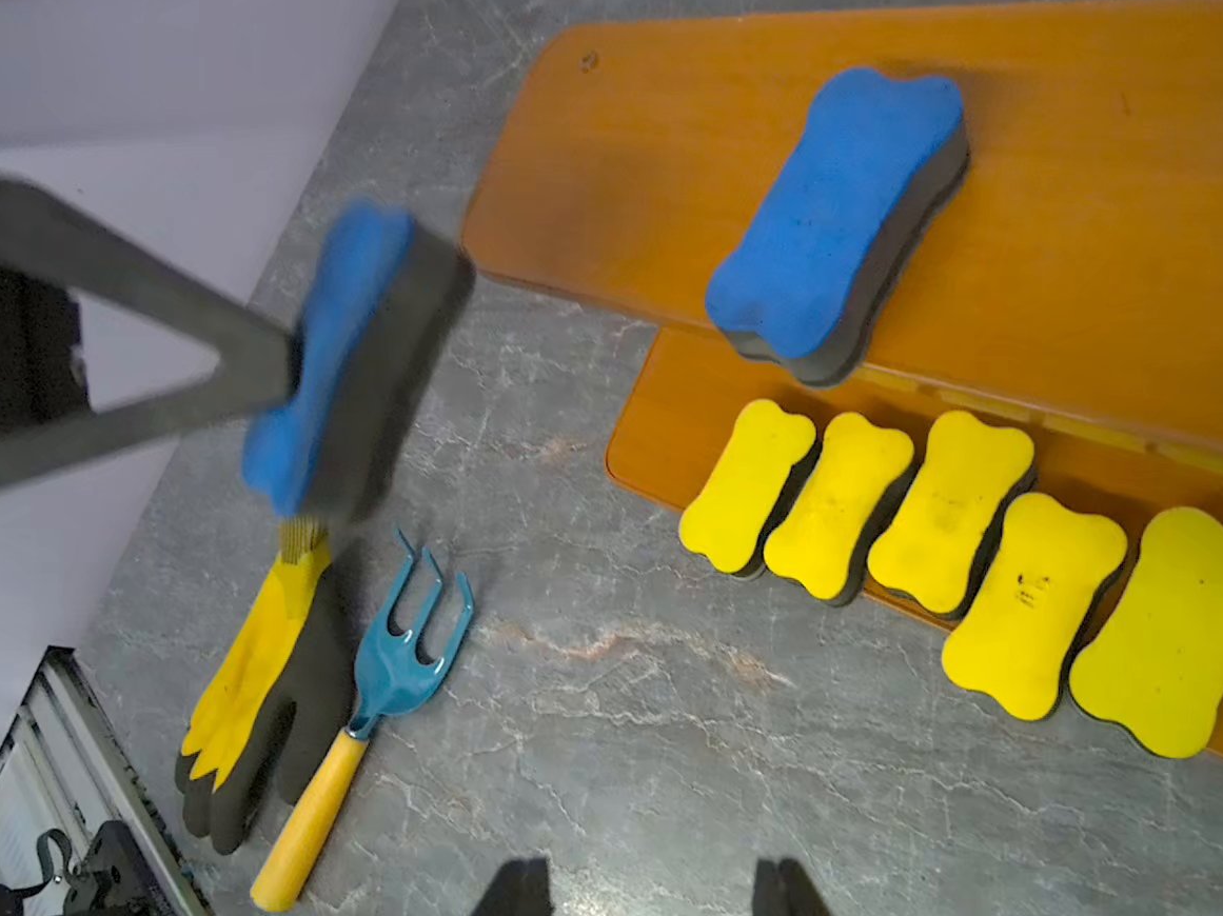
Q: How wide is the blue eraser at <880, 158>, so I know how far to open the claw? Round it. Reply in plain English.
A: For the blue eraser at <880, 158>, the width is 4cm.
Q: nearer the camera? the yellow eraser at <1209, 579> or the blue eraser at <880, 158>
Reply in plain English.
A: Checking the yellow eraser at <1209, 579> against the blue eraser at <880, 158>, the one with less depth is the blue eraser.
